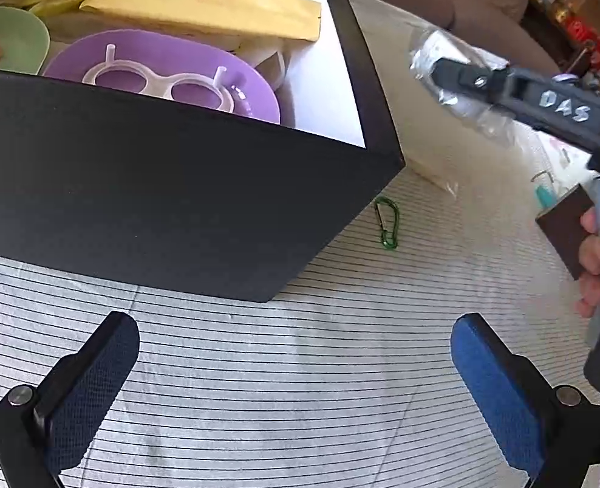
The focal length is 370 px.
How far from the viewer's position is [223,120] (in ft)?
0.278

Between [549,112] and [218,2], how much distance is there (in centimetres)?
18.4

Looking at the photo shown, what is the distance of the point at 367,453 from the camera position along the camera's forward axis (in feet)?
0.579

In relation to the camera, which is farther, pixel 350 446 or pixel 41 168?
pixel 350 446

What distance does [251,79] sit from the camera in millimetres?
199

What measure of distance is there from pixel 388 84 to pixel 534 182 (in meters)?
0.244

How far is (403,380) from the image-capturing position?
0.208 m

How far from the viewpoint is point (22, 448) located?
0.049 meters

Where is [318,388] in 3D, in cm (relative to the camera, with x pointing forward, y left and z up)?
(18.5, -1.0, -7.5)

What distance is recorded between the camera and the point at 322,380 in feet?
0.617

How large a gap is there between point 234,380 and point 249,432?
0.087 feet

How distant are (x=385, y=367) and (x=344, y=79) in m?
0.157

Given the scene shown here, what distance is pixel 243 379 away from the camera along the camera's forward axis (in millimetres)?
171

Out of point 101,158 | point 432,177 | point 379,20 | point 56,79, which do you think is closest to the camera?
point 56,79

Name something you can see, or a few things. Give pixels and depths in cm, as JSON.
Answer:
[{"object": "wrapped roll", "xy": [469, 100], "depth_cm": 18.7}, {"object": "black box", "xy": [114, 179], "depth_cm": 10.0}, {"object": "green clip", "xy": [387, 224], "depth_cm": 26.4}]

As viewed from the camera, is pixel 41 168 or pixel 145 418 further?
pixel 145 418

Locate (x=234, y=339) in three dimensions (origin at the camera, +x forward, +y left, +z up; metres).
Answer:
(0.180, 0.032, -0.047)

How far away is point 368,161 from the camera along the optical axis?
0.103 metres
